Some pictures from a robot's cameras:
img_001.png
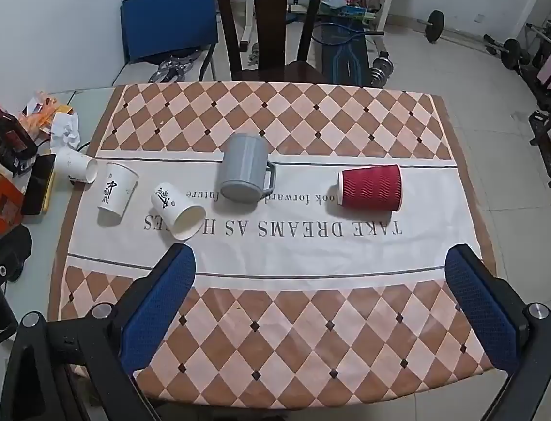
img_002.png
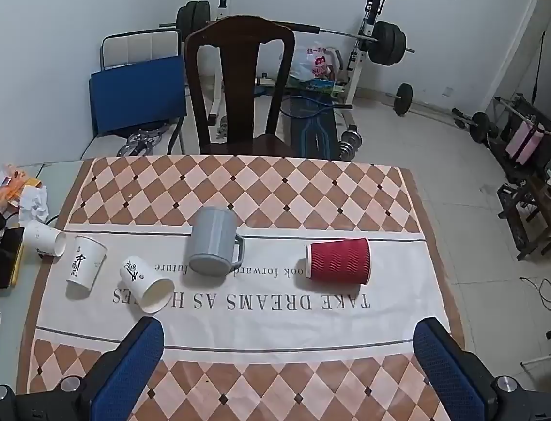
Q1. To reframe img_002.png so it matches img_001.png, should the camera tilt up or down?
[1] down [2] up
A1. 1

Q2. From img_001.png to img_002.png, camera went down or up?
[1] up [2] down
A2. 1

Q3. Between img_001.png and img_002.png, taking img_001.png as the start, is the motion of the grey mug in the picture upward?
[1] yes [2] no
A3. 2

